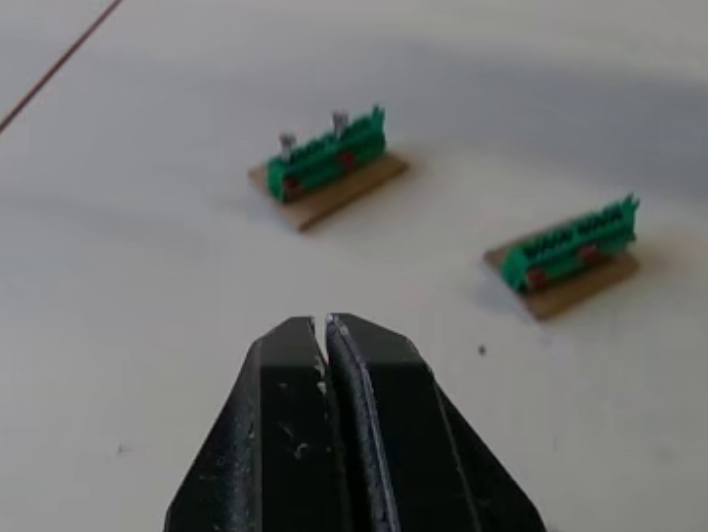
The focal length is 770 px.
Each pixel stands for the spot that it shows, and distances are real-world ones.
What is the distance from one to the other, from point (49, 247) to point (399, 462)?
20.2 centimetres

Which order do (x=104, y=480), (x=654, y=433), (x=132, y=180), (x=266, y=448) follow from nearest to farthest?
(x=266, y=448) < (x=104, y=480) < (x=654, y=433) < (x=132, y=180)

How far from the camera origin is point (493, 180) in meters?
0.28

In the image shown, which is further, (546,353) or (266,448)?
(546,353)

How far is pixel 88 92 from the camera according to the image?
0.29m

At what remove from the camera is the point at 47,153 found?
0.872 feet

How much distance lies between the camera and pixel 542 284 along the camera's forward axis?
0.25m

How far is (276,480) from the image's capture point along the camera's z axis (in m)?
0.07

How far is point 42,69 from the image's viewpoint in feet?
0.97

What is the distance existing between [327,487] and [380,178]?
212mm

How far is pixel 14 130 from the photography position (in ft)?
0.89

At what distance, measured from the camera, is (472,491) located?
0.07 meters

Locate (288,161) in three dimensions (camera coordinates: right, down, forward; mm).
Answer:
(-22, -34, 252)

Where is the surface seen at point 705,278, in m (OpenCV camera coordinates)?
(0.112, 0.004, 0.264)

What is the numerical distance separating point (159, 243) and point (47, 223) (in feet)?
0.13

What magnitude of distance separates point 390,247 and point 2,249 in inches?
4.97

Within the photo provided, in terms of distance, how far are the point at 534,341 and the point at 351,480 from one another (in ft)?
0.58

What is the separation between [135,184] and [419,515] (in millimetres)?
219

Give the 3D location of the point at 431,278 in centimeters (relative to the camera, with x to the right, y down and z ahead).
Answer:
(2.4, 0.4, 25.0)

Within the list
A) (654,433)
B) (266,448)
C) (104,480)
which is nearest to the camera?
(266,448)

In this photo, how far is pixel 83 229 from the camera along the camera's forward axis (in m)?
0.25

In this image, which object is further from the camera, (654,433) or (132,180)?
(132,180)
